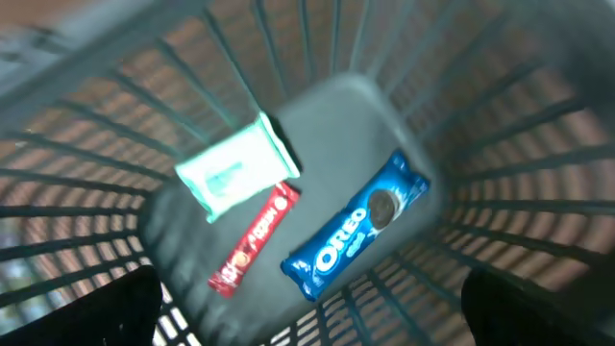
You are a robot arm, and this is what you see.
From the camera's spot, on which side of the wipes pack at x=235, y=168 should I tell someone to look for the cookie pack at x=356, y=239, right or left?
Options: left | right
right

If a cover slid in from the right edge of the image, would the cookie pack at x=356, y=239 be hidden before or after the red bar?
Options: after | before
before

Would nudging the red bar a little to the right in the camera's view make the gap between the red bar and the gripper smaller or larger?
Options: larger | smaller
smaller

